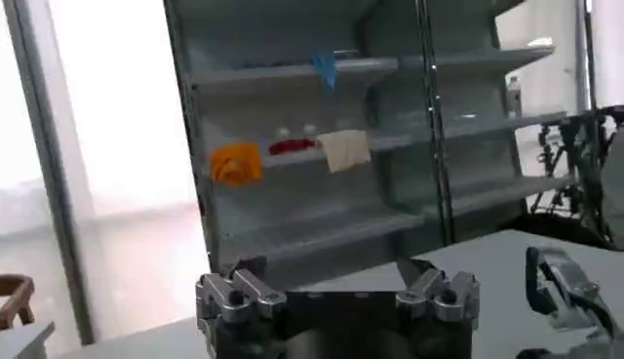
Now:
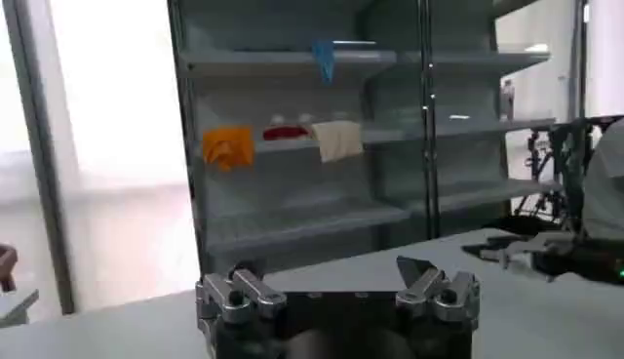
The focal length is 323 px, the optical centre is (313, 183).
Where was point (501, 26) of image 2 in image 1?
[501, 23]
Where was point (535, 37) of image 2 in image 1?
[538, 31]
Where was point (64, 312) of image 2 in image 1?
[84, 343]
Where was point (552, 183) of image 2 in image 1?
[567, 178]
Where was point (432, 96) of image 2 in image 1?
[437, 97]
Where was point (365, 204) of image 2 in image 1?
[376, 212]
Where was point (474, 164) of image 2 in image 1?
[485, 163]
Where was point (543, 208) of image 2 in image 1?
[560, 204]
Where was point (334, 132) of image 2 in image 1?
[341, 142]
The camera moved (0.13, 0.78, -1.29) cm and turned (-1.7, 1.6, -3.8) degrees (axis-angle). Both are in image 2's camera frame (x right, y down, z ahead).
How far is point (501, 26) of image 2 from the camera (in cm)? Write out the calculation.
Match in image 1: (501, 23)
Lens distortion: small
Without the rotation = (501, 23) rotated by (1.7, -1.6, 3.8) degrees = (502, 26)
Shift in x = 502 - 501 = 1 px, too small to triangulate
Depth by eye ≈ 198.6 cm
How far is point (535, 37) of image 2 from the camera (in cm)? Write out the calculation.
Match in image 1: (538, 31)
Lens distortion: small
Without the rotation = (538, 31) rotated by (1.7, -1.6, 3.8) degrees = (538, 37)
Shift in x = 538 - 535 = 3 px, too small to triangulate
Depth by eye ≈ 205.2 cm
